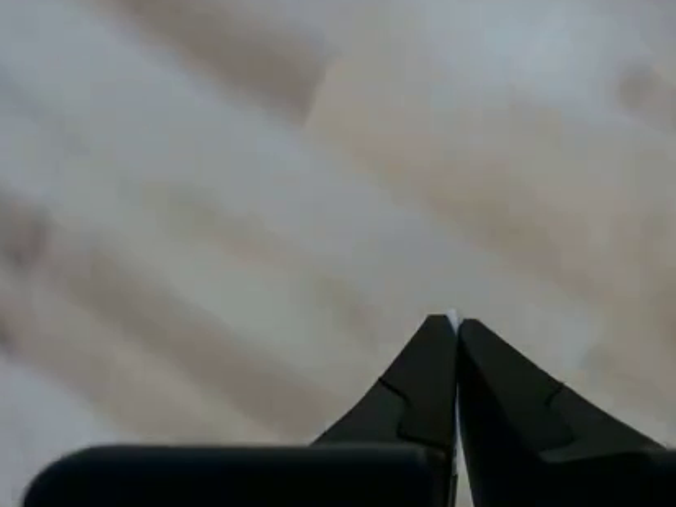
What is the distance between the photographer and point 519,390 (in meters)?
0.070

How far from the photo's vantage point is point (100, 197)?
0.255 metres

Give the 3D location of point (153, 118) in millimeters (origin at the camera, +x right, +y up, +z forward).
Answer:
(-79, 58, 240)

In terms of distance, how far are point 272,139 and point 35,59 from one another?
0.115 metres

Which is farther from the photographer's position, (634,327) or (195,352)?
(195,352)

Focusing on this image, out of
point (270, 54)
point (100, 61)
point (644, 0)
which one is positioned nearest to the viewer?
point (644, 0)

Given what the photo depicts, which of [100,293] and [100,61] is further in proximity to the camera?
[100,293]

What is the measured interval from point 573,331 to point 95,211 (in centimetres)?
21.8

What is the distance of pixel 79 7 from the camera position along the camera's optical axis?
0.239 meters

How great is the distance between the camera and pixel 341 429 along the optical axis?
64mm

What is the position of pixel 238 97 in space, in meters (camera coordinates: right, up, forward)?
(-0.040, 0.065, 0.226)

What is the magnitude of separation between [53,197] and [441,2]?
0.639 ft

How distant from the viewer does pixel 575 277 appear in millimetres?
200

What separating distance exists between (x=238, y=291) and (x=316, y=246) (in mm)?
43

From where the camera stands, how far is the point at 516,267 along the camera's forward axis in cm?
20.7

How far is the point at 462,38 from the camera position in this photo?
19.5 cm

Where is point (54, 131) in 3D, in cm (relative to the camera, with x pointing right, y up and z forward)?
(-12.6, 5.5, 25.5)

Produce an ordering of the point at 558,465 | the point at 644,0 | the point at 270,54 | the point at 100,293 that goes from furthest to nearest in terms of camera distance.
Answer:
1. the point at 100,293
2. the point at 270,54
3. the point at 644,0
4. the point at 558,465

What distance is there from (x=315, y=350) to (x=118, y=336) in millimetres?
98

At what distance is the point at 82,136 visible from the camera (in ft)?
0.825

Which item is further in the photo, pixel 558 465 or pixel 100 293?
pixel 100 293

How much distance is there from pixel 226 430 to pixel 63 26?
19.5 centimetres

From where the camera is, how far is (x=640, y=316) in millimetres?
196
